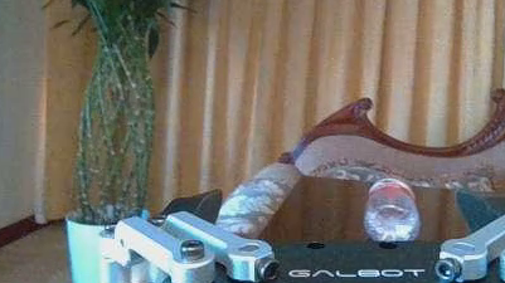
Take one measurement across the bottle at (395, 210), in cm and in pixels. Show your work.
Real span ~ 6.2 cm
Edges: (365, 210), (417, 210)
Span in pixels = 417 - 365 = 52 px
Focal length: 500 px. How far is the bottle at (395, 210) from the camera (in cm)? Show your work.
Depth = focal length * real span / span in pixels = 500 * 6.2 / 52 = 59.6 cm
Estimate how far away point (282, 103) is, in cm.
265.9
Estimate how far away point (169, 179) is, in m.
2.702
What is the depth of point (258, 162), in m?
2.676
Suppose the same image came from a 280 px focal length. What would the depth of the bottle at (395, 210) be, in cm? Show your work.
Depth = focal length * real span / span in pixels = 280 * 6.2 / 52 = 33.4 cm
